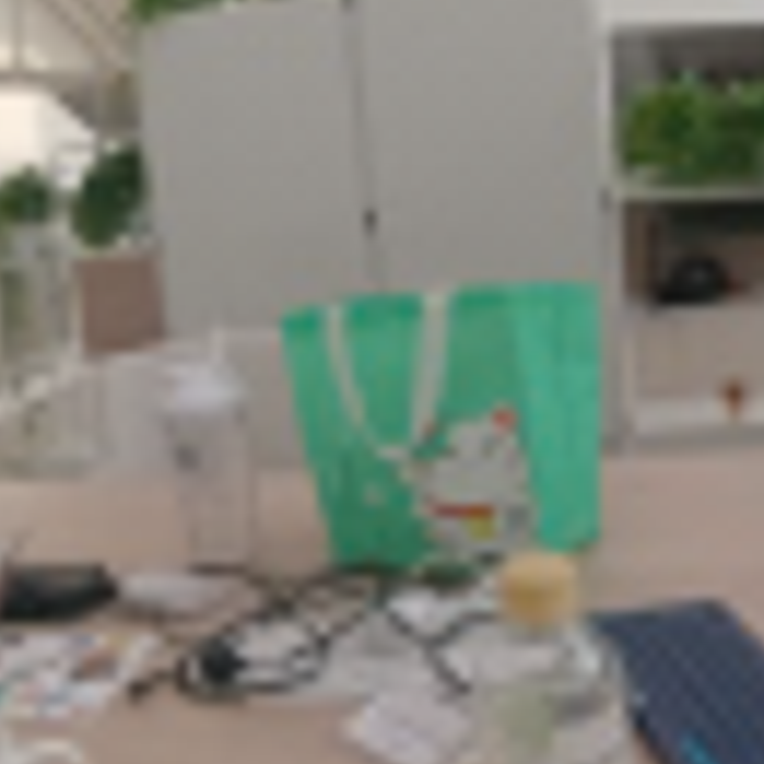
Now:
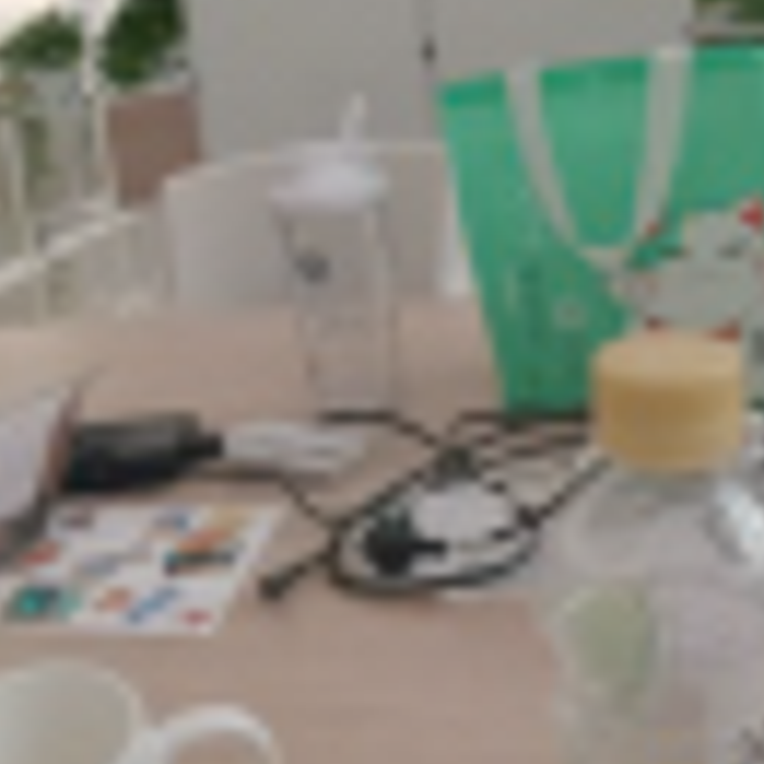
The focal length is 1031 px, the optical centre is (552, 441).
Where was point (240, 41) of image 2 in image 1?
[199, 208]
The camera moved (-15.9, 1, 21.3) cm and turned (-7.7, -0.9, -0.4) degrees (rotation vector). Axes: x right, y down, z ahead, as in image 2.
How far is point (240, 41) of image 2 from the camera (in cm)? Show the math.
Match in image 1: (199, 208)
Lens distortion: too large to triangulate
Depth: about 295.2 cm
